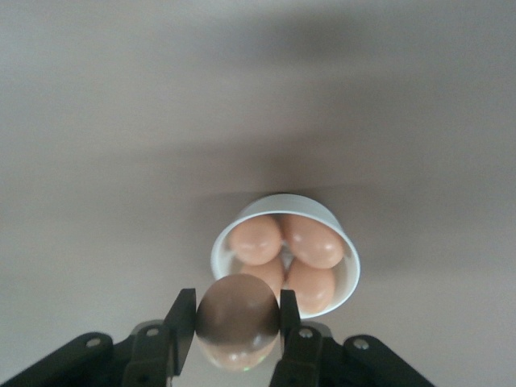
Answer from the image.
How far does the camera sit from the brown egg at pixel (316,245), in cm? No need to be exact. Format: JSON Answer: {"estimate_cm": 24}
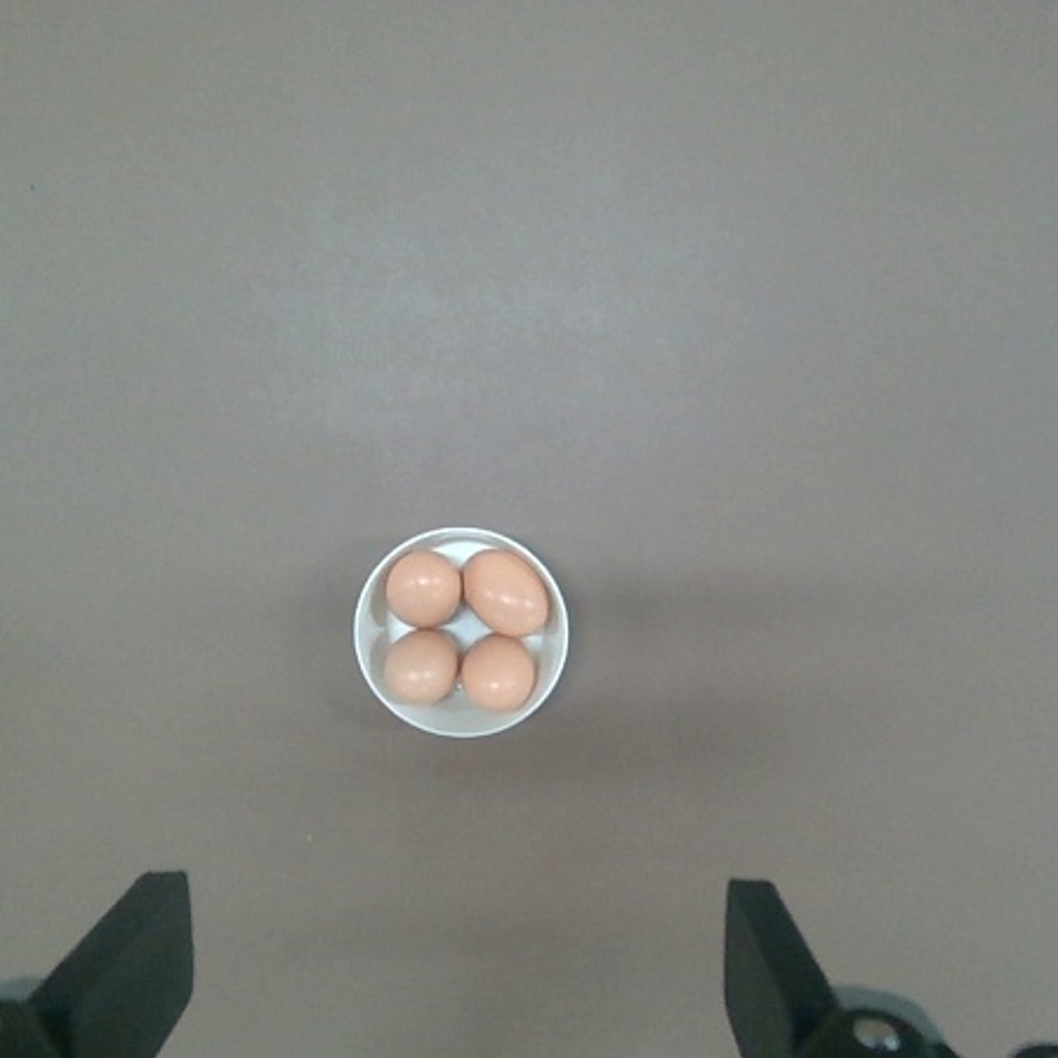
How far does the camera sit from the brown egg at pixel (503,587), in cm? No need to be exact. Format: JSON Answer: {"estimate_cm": 51}
